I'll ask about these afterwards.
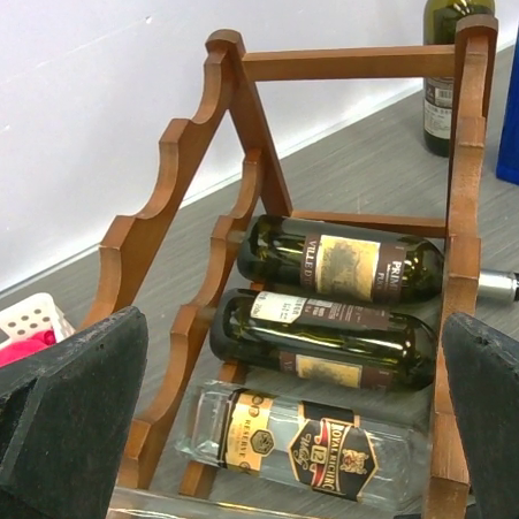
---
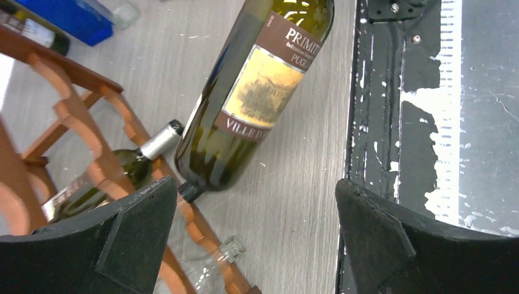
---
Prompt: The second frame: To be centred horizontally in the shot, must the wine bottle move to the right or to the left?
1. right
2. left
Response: 1

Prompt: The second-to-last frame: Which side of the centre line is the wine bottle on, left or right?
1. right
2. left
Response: 1

